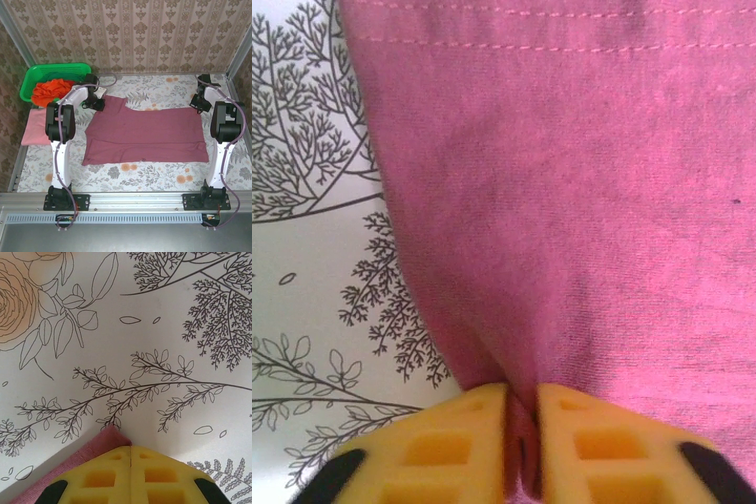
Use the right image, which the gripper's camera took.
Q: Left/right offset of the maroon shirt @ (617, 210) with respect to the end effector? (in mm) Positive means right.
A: 20
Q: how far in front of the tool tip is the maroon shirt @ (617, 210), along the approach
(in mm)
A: 13
